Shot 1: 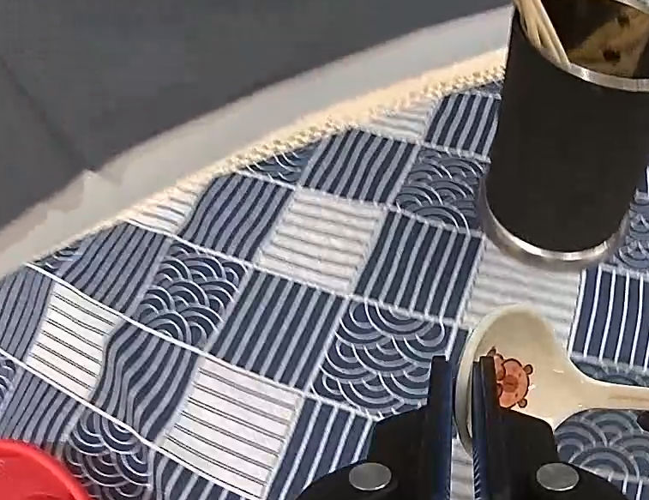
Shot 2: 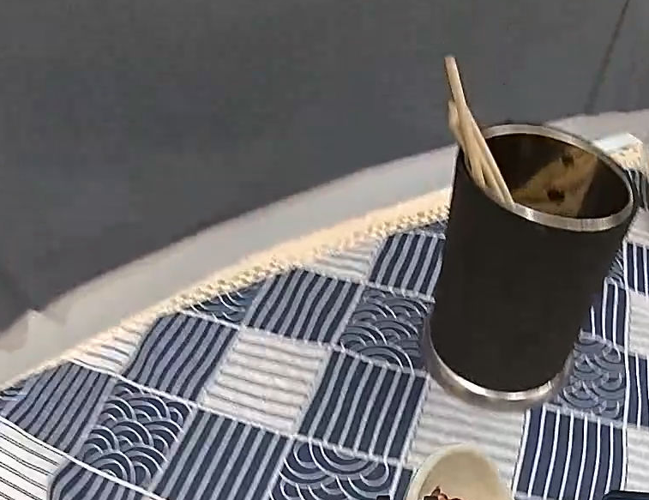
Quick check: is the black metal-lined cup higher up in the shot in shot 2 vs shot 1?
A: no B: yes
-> A
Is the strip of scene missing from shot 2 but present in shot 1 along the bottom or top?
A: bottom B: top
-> A
